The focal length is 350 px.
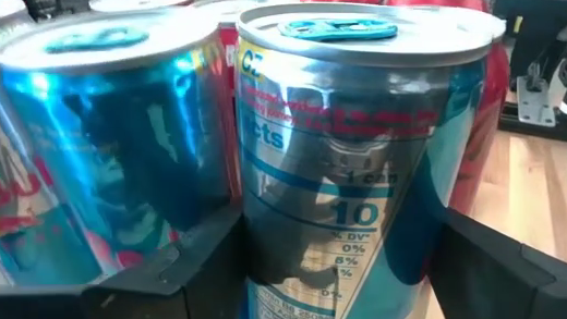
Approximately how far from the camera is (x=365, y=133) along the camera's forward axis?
0.061 meters

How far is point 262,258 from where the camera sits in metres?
0.086

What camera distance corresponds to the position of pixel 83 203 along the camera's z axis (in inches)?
3.55

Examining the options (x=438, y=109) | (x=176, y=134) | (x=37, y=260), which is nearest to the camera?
(x=438, y=109)

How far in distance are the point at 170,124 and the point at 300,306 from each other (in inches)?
2.08

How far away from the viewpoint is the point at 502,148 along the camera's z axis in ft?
1.680

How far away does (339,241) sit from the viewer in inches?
2.92

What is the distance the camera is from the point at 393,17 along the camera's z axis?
84mm

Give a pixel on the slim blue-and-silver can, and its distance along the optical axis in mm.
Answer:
[360,160], 65 mm

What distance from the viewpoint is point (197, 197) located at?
0.095m

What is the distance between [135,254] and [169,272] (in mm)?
39

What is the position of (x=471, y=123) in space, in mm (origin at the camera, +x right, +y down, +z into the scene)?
(38, -7, 69)

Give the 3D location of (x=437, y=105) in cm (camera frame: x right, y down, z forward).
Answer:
(2.7, -1.0, 6.0)

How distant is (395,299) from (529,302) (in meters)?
0.035

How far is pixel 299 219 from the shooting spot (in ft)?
0.243

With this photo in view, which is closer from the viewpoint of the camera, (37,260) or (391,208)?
(391,208)

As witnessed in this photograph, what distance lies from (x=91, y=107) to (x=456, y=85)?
71 mm

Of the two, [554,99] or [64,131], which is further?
[554,99]
